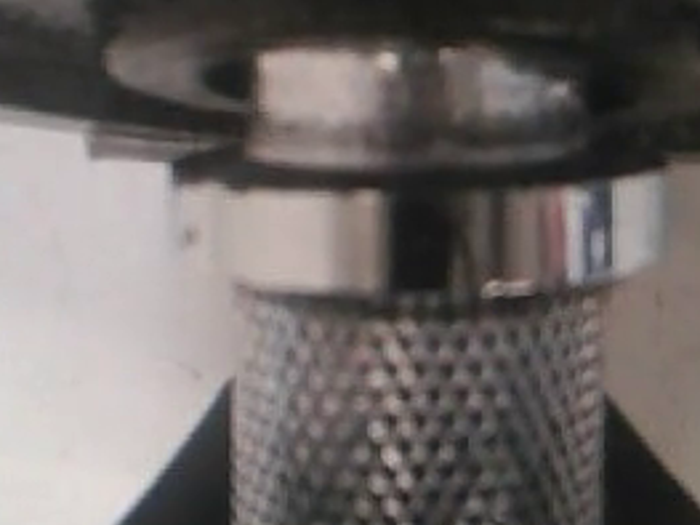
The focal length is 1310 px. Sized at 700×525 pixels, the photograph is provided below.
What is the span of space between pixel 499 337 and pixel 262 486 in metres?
0.019

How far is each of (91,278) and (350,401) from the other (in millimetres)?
76

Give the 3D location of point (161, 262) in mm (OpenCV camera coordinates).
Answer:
(-21, 0, 148)

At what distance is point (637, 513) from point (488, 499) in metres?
0.015

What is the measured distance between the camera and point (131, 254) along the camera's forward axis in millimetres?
148

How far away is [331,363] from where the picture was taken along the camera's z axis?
0.262 feet

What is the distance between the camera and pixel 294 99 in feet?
0.249

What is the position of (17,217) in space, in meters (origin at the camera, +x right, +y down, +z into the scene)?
(-0.038, -0.005, 0.150)

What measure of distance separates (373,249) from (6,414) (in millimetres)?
91

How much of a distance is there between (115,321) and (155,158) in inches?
0.81

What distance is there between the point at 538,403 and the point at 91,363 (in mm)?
82

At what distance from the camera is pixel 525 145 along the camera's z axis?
76mm

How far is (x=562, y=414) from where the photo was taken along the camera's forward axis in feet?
0.267

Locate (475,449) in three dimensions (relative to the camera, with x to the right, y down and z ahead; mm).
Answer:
(7, 11, 79)

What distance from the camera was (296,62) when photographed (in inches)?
2.96

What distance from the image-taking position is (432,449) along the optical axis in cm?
7.9

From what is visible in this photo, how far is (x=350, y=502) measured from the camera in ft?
0.264

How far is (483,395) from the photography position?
3.09 inches
